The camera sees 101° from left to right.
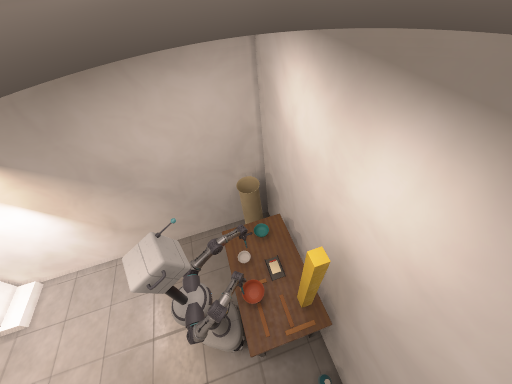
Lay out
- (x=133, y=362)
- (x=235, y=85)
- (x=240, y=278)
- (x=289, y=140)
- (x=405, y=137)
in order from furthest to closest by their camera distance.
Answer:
(x=133, y=362) > (x=235, y=85) > (x=289, y=140) > (x=240, y=278) > (x=405, y=137)

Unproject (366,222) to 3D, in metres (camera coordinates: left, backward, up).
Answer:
(-0.435, -0.829, -0.120)

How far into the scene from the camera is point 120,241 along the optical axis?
2600 millimetres

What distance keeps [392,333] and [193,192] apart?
2053 mm

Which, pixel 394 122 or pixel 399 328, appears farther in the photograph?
pixel 399 328

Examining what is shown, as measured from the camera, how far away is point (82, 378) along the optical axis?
80.02 inches

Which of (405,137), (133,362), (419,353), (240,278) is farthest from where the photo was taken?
(133,362)

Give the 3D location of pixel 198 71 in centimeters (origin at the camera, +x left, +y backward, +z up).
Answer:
(41.8, -153.2, 87.7)

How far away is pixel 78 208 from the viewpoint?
6.789 ft

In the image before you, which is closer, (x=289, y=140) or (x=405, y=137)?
(x=405, y=137)

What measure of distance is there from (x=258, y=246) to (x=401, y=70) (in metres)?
1.624

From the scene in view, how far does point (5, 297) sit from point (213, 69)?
3.429 m

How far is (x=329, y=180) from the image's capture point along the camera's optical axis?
1.022 metres

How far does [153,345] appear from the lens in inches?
84.83

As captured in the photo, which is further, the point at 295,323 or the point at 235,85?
the point at 235,85

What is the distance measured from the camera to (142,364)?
2.061m

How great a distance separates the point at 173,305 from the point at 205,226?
5.419 ft

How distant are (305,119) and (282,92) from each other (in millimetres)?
315

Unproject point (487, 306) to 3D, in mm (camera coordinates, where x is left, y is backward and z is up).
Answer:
(-524, -476, -259)

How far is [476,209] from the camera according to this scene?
0.441m

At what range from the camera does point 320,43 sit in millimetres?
786

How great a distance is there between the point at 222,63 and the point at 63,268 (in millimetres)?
3090

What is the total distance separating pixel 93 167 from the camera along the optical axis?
1.815 metres
